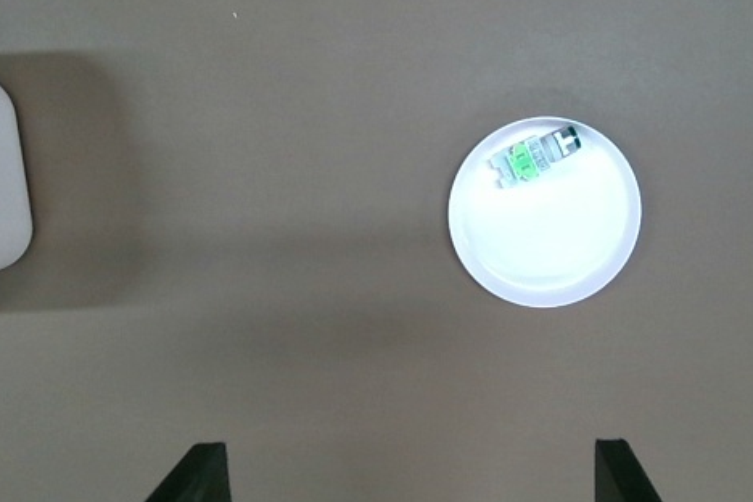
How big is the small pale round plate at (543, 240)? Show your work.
Actual span ~ 18.5 cm
Edges: (449, 211), (641, 211)
Apparent span = 641 - 449 = 192 px
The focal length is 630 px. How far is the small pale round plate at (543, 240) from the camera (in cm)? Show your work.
Depth = focal length * actual span / apparent span = 630 * 18.5 / 192 = 60.7 cm
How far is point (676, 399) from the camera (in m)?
0.64
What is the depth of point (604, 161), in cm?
60.0
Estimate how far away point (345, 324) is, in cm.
63.7
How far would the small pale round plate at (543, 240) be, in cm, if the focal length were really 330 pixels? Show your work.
Depth = focal length * actual span / apparent span = 330 * 18.5 / 192 = 31.8 cm
